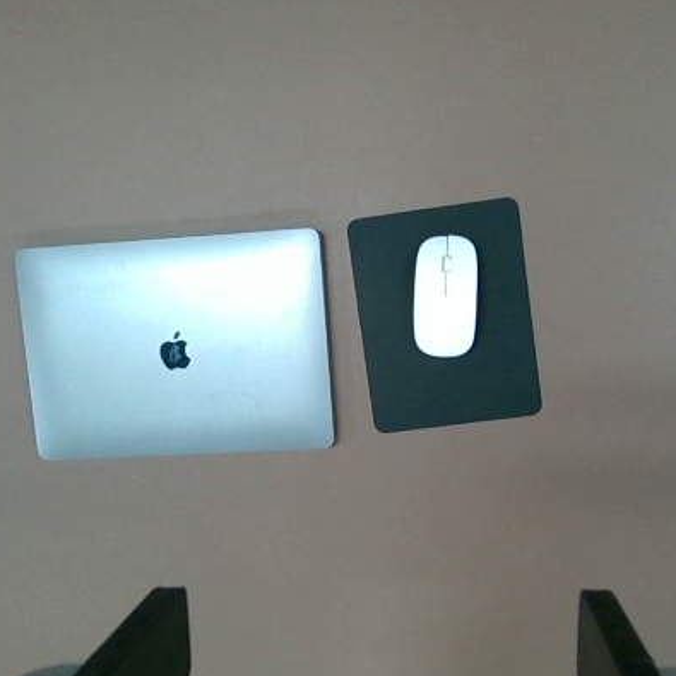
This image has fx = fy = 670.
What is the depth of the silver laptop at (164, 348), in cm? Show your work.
Actual size ≈ 30.2 cm
Endpoints: (28, 359), (326, 336)
Size in the image = √((326 − 28)² + (359 − 336)²) = 299 px
Depth = focal length × actual size / size in the image = 670 × 30.2 / 299 = 67.7 cm
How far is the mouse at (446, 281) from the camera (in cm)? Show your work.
Actual size ≈ 11.3 cm
Endpoints: (443, 357), (448, 235)
Size in the image = √((448 − 443)² + (357 − 235)²) = 122 px
Depth = focal length × actual size / size in the image = 670 × 11.3 / 122 = 62.1 cm
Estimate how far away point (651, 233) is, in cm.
62.1
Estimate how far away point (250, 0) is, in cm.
61.7
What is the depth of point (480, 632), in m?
0.669
